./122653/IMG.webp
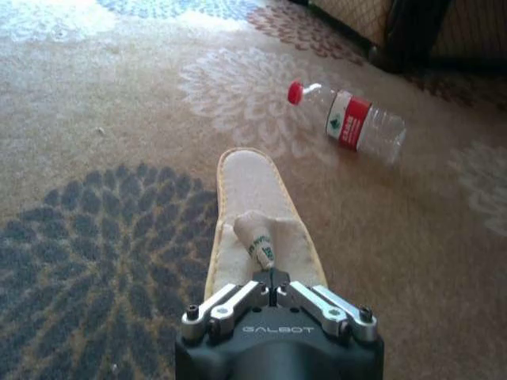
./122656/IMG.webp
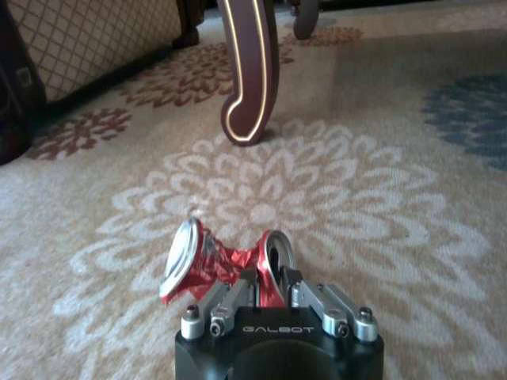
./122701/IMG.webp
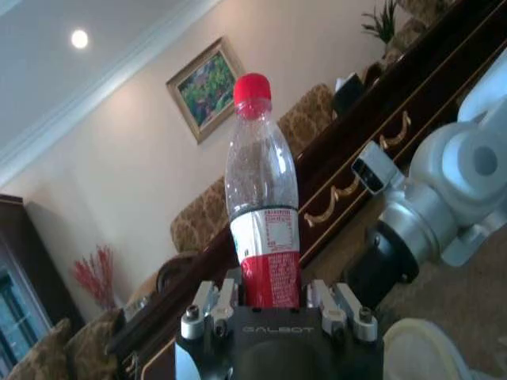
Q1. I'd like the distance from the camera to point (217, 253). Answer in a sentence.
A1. I'd estimate 74.7 cm.

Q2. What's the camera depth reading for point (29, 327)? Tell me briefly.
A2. Approximately 224.4 cm.

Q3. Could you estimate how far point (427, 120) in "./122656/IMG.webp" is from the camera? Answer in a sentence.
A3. The camera is 42.5 cm from point (427, 120) in "./122656/IMG.webp".

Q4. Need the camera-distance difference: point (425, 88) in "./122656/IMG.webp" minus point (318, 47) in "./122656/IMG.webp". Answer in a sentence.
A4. I'd say -32.8 cm.

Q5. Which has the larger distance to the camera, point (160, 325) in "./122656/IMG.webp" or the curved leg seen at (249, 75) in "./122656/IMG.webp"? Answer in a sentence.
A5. The curved leg seen at (249, 75) in "./122656/IMG.webp" sits farther back.

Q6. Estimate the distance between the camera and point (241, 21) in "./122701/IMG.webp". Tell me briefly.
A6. About 306.0 cm.

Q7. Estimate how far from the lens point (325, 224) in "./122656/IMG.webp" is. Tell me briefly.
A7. Roughly 28.6 cm.

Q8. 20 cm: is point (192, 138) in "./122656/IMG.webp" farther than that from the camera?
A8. Yes.

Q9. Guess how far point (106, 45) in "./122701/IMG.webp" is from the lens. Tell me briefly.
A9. 260.2 cm.

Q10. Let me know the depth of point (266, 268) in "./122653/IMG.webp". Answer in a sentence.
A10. It's roughly 21.0 cm from the lens.

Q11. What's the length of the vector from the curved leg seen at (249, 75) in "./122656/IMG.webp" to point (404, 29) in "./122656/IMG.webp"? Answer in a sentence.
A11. It's about 79.5 cm.

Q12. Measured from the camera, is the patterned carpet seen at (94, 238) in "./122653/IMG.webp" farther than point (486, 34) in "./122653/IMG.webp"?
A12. No.

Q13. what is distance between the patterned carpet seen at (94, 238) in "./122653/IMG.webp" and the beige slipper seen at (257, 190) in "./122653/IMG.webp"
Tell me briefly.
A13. Close to 17.4 cm.

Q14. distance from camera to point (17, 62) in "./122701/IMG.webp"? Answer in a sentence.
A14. It's about 214.8 cm away.

